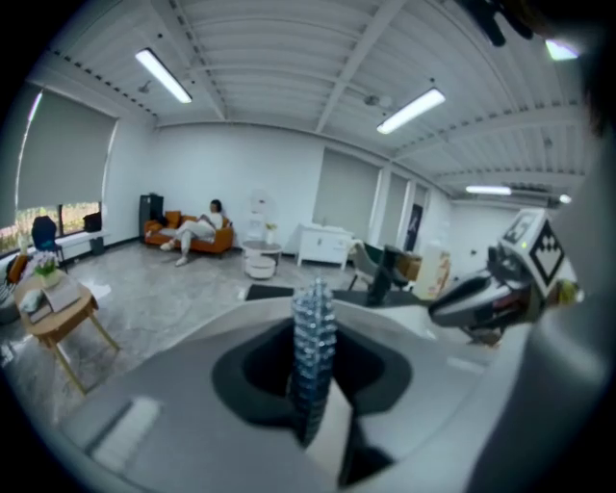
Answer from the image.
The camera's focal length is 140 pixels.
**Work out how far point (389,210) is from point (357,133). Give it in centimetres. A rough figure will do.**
201

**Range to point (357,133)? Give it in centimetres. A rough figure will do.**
249

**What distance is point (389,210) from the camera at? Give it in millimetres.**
3414

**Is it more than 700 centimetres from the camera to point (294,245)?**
no

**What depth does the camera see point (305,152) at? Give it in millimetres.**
2701

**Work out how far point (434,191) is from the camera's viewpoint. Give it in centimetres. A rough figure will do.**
338

